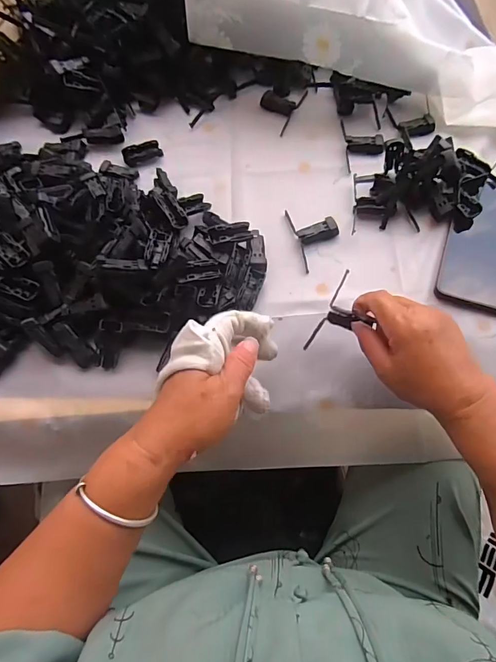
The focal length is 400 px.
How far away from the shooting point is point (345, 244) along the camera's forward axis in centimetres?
44.6

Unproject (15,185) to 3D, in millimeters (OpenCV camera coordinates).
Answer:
(-260, -163, 475)

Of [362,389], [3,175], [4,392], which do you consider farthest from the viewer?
[3,175]

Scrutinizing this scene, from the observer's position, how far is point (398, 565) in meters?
0.382

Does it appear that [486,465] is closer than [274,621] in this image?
No

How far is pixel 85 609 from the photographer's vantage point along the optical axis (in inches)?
10.51

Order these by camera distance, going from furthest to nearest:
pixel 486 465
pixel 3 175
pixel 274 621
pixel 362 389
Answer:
pixel 3 175
pixel 362 389
pixel 486 465
pixel 274 621

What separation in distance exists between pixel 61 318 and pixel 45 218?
0.345 feet

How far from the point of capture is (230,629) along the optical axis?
0.749 ft

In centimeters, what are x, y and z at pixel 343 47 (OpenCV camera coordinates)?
(11.2, -32.7, 46.6)

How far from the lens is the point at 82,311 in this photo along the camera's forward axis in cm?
40.5

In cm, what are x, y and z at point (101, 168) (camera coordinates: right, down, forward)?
(-17.4, -19.6, 50.2)

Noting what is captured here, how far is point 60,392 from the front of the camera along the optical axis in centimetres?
40.7

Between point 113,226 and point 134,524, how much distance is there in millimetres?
285

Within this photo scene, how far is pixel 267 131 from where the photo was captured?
0.523 metres

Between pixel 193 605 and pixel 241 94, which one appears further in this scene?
pixel 241 94

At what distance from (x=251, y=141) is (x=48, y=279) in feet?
0.975

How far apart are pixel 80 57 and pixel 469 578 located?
0.734m

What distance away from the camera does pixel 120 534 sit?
28.5 cm

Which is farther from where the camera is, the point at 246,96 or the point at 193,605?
the point at 246,96

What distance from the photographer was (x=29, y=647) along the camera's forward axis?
0.746 feet

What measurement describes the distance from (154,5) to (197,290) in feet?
1.206

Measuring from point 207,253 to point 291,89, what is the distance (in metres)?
0.279
